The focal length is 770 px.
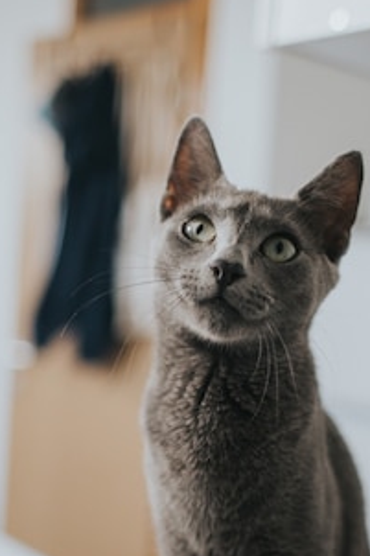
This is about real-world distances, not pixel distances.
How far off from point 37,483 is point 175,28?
139 cm

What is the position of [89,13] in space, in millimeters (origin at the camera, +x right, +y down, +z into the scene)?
(-342, -936, 2846)

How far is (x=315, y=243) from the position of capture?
1.78 ft

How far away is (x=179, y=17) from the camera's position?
2.19 m

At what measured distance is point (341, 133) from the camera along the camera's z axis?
147cm

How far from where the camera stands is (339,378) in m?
1.91

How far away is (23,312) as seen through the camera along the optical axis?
2.60 meters

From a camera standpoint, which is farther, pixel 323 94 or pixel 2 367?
pixel 2 367

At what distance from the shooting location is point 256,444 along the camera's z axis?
0.54 metres

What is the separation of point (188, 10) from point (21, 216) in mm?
1176

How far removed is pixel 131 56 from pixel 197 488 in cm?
125

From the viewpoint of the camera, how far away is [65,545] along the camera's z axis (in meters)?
2.18

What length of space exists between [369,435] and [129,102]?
1079mm

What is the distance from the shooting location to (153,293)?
601mm

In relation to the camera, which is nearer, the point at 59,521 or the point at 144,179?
the point at 144,179

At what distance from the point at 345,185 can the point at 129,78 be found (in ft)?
2.86

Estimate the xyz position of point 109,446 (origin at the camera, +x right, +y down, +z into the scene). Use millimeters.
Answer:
(-209, 467, 2109)

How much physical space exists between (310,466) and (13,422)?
210cm

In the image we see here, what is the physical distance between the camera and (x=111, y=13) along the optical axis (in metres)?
2.77

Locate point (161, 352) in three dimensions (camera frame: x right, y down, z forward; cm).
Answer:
(-2, 6, 59)

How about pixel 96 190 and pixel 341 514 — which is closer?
pixel 341 514

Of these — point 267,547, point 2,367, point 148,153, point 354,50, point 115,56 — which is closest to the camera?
point 267,547

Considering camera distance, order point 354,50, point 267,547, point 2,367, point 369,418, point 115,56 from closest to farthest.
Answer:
point 267,547 < point 354,50 < point 115,56 < point 369,418 < point 2,367
